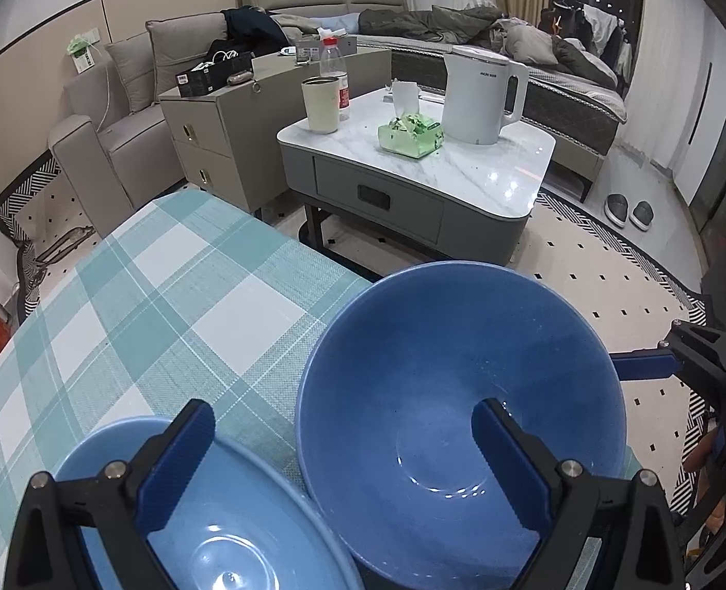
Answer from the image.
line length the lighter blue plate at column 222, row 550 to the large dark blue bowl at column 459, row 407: 7.2 inches.
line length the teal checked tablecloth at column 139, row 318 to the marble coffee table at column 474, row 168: 24.3 inches.
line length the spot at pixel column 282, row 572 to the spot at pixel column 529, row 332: 8.1 inches.
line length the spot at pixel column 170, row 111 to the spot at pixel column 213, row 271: 33.8 inches.
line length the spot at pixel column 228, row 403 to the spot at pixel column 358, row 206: 21.5 inches.
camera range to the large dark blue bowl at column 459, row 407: 7.7 inches.
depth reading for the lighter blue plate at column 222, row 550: 5.2 inches.
